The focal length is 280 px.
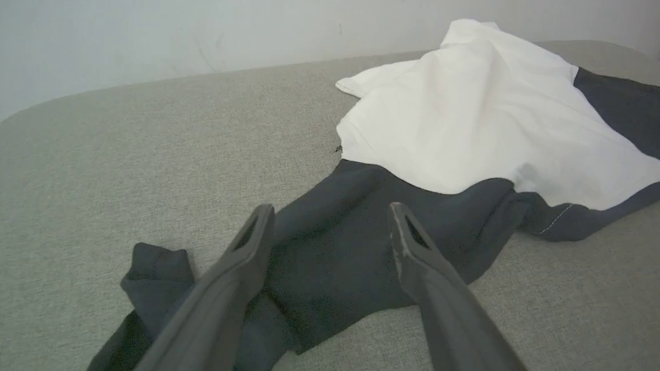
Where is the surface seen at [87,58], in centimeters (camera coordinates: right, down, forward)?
(-43.0, -22.4, 48.6)

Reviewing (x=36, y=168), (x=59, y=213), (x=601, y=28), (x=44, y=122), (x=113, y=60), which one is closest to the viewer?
(x=59, y=213)

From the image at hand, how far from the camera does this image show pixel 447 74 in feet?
0.936

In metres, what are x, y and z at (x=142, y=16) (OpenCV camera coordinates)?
(-0.315, -0.283, 0.456)

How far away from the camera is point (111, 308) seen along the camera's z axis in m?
0.181

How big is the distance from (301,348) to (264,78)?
1.035 feet

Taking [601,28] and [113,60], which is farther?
[601,28]

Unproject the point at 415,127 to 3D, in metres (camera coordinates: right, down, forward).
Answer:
(0.075, -0.051, 0.245)

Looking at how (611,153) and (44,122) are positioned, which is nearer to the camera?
(611,153)

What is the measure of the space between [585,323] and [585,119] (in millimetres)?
199

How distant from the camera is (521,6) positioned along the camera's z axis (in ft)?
1.832

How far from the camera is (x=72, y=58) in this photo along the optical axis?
1.579ft

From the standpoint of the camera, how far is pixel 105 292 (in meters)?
0.187

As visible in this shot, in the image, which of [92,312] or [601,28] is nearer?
[92,312]

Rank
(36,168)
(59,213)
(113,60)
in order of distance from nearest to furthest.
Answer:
(59,213) → (36,168) → (113,60)

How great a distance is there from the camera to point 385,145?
9.40 inches

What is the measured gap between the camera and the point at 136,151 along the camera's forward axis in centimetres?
27.6

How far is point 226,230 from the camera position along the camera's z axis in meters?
0.209

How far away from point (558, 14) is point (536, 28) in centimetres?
5.8

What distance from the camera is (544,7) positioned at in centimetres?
56.9

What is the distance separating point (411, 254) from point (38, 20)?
0.670m

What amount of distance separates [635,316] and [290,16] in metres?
0.584

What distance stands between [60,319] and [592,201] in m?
0.387
